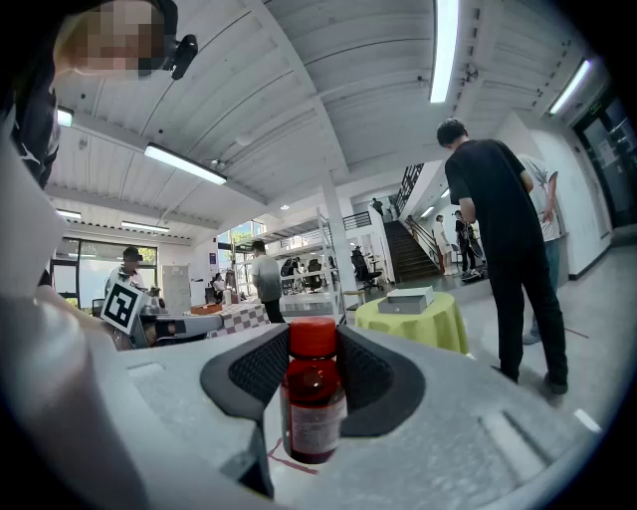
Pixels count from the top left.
Would the point at (361,275) be more than 2 m from the camera in this shot? Answer yes or no.
Yes

Please tell me the depth of the point at (317,148) as seen from the camera.
2.09 m

the depth at the point at (419,142)?
2.01 m

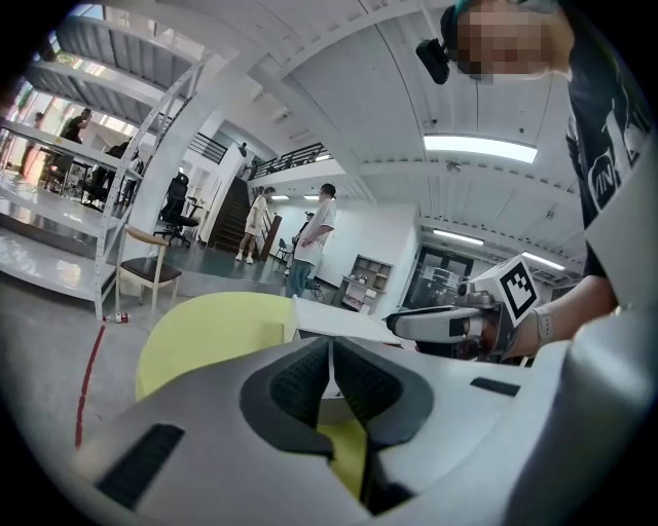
Would the point at (275,205) be more than 4.2 m from the camera in this shot? Answer yes or no.
Yes

Please tell me the depth of the point at (443,200) as seen from the camera.
2.61 m

the depth at the point at (251,308)?
0.38 m

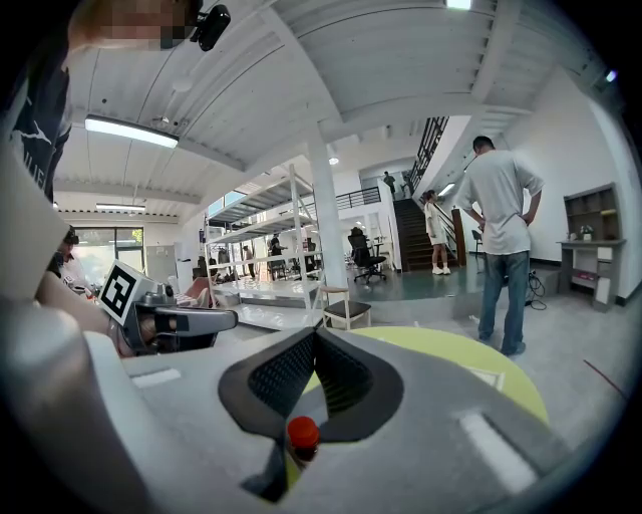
Would the point at (413,322) be more than 0.6 m from the camera in this shot? Answer yes or no.
Yes

Please tell me the depth of the point at (227,337) as seen from the camera.
1.77 m

the depth at the point at (325,190)?
1.87 m

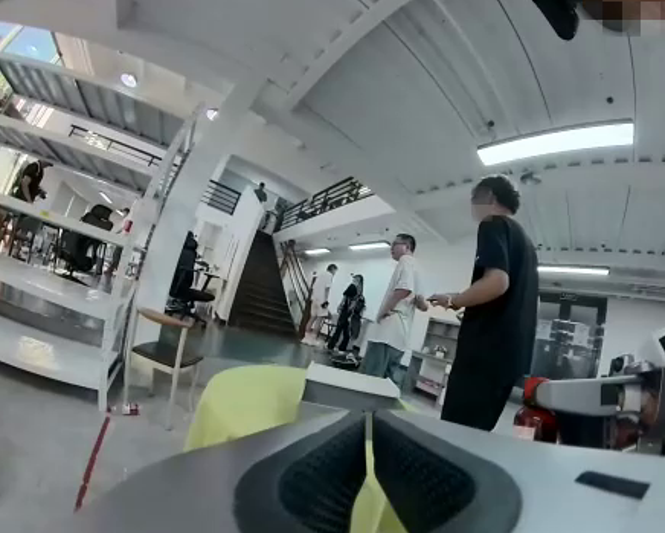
Would the point at (319,125) be more than 5 m from the camera in this shot? Answer yes or no.
No

Please tell me the depth of the point at (551,196) as seen from the camera.
1.96 m

the depth at the point at (505,318)?
0.69 m

